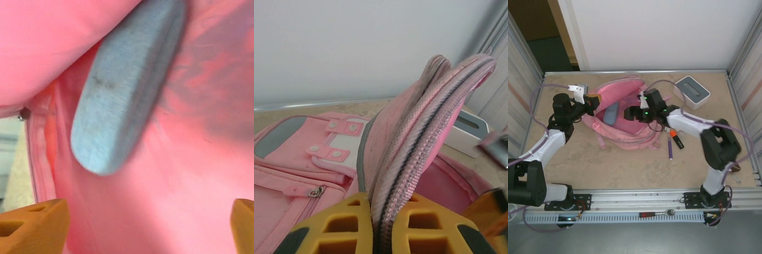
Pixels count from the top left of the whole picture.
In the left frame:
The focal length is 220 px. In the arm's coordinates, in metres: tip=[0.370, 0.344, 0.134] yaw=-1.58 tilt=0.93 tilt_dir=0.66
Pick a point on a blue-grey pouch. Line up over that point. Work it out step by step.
Blue-grey pouch: pixel (128, 82)
Going straight down, the gripper lands at: (210, 198)
Error right in the picture ≈ -0.045 m
Error up in the picture ≈ 0.081 m
Picture right, in the arm's axes = (cos(yaw), sin(yaw)) = (cos(-1.58), sin(-1.58)) = (-0.009, -1.000)
Picture up, in the arm's axes = (-sin(yaw), cos(yaw)) = (1.000, -0.009)
Move = error right * picture right + error up * picture up = -0.045 * (-0.009, -1.000) + 0.081 * (1.000, -0.009) = (0.081, 0.044) m
Target = tip + move = (0.370, 0.344) + (0.081, 0.044) = (0.451, 0.388) m
Distance to move = sqrt(0.081^2 + 0.044^2) = 0.092 m
Lined up to begin with (within 0.02 m)? 0.092 >= 0.02, so no
